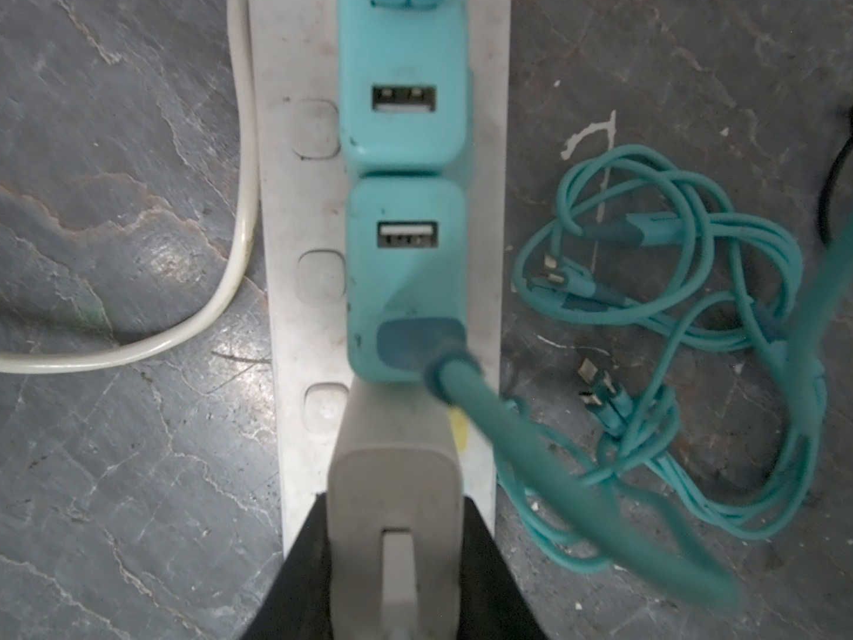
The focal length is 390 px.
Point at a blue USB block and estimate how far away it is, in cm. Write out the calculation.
Location: (401, 49)
Endpoints: (339, 62), (467, 60)
Size in pixels = √((467 - 339)² + (62 - 60)²) = 128 px
True size ≈ 2.5 cm
Depth = focal length × true size / size in pixels = 390 × 2.5 / 128 = 7.6 cm
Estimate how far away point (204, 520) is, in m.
0.170
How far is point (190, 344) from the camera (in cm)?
15.8
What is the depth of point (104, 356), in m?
0.154
